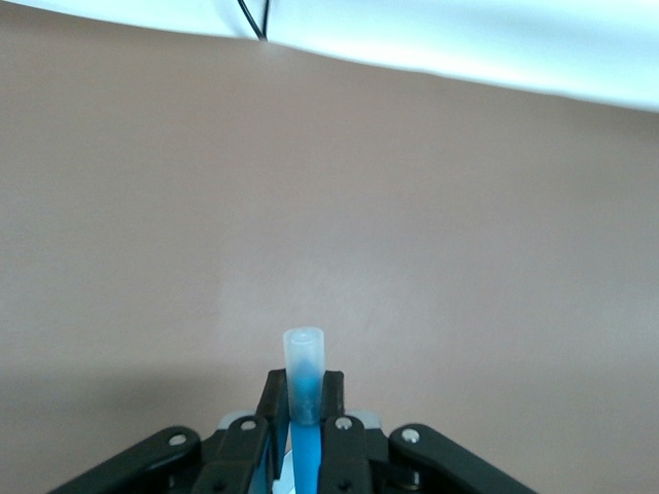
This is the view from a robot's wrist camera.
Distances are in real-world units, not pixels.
Straight-line distance, the spot at pixel <257, 103> to the spot at pixel <114, 238>: 0.207 metres.
Straight-line distance, the spot at pixel <290, 267> to the spot at pixel <609, 33>: 0.576 metres.
Straight-line distance, the spot at pixel <315, 34> to the spot at pixel <470, 325>: 0.387 metres.
The distance from the camera to the spot at pixel <290, 267> is 0.408 metres.
Looking through the camera, the spot at pixel <257, 103> is about 0.442 metres away.
